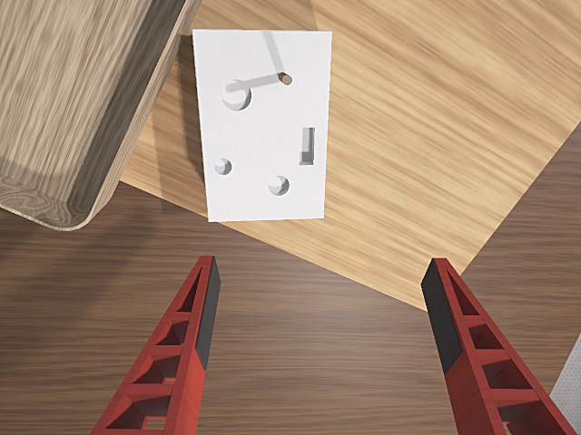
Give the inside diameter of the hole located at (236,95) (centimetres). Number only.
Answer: 1.8
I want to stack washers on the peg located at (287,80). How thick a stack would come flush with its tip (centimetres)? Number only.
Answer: 3.1
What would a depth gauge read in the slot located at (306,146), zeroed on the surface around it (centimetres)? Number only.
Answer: 0.8
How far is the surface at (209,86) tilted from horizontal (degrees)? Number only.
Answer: 0
